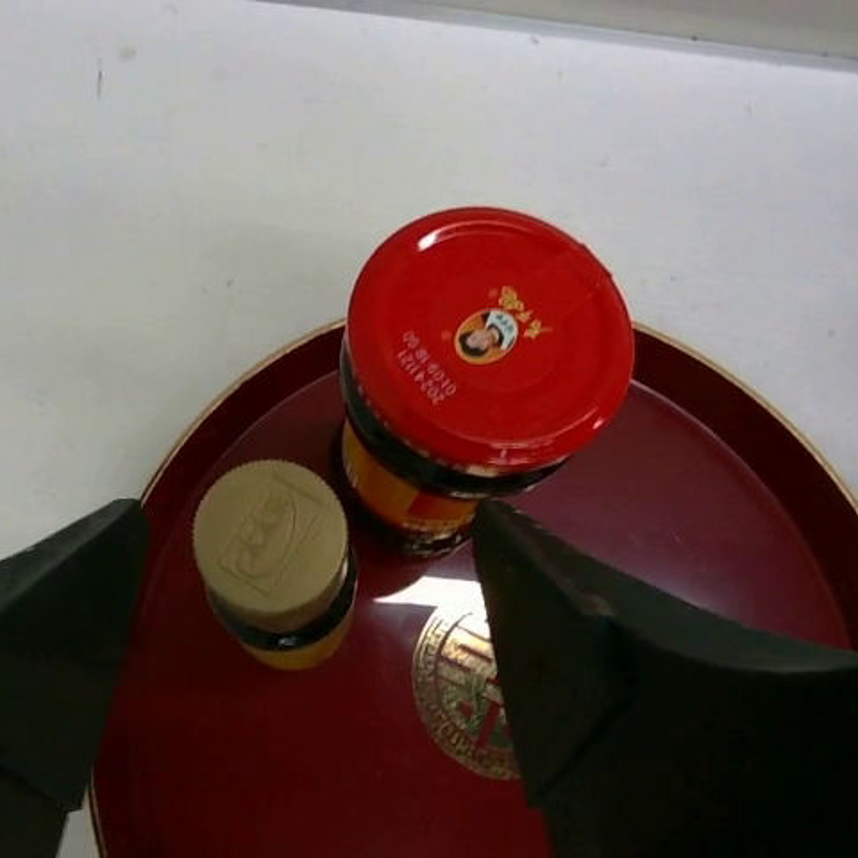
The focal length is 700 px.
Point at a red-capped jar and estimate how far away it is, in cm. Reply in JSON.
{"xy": [485, 340], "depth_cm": 15.7}
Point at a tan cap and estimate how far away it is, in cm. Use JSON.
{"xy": [276, 537], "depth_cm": 12.4}
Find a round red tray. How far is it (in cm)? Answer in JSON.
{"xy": [306, 769], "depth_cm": 25.0}
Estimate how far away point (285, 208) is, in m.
0.328
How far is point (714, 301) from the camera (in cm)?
32.3
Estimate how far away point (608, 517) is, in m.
0.285
